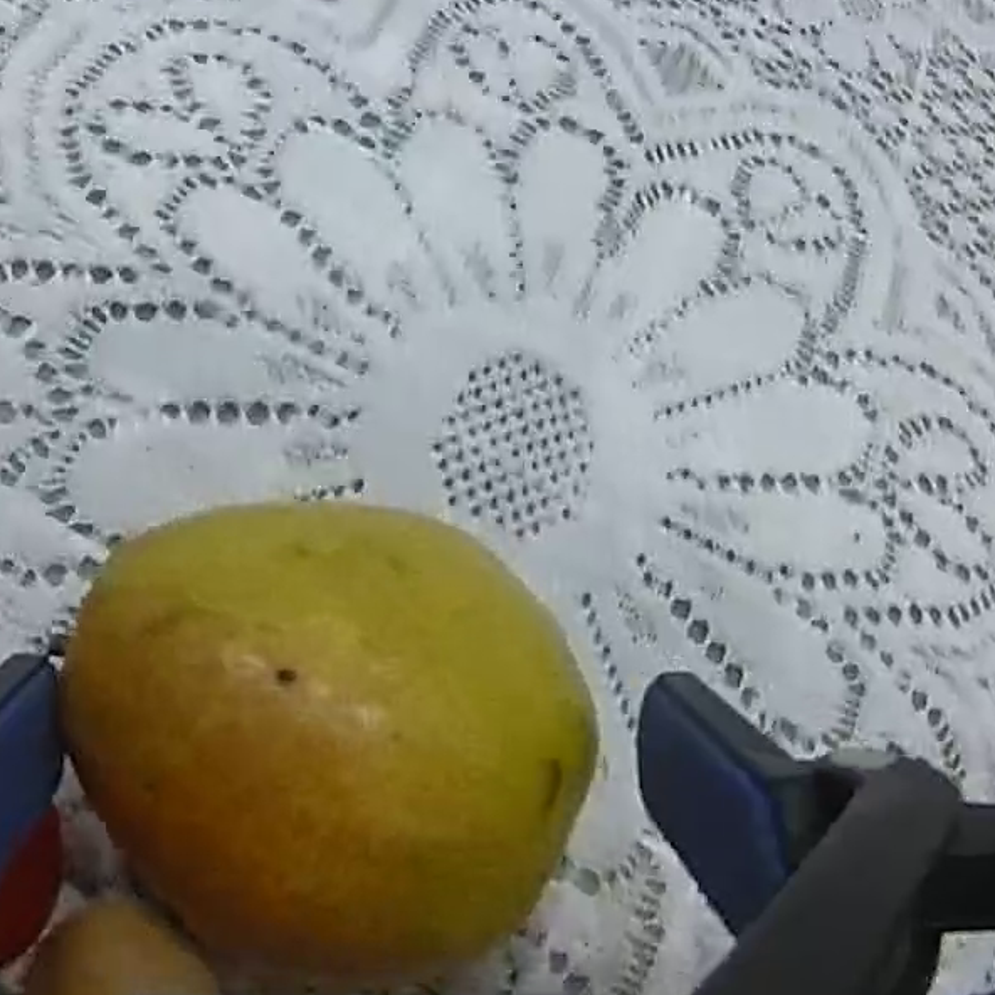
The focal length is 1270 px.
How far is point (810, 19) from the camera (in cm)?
30.3
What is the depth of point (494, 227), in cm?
24.4
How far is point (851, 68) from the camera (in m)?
0.30
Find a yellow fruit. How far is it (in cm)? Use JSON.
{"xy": [333, 730], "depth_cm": 12.4}
